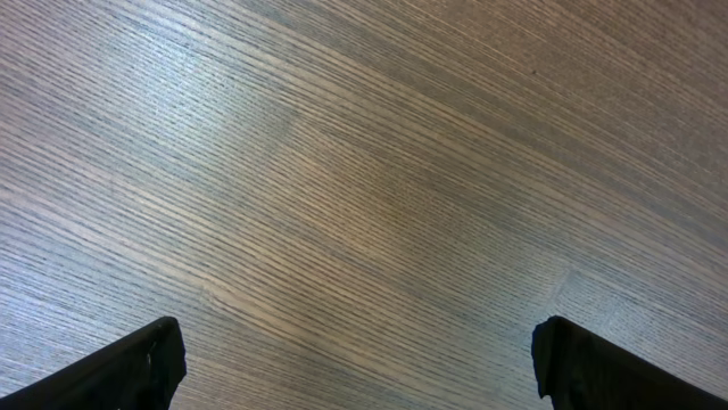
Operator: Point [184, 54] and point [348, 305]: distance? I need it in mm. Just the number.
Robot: 138
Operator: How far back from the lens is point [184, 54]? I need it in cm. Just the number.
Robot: 16.1
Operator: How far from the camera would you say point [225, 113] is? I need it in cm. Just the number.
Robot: 16.6
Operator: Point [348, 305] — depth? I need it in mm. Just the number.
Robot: 184
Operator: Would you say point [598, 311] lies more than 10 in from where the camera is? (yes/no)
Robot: no
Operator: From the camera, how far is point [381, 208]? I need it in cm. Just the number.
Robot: 18.0
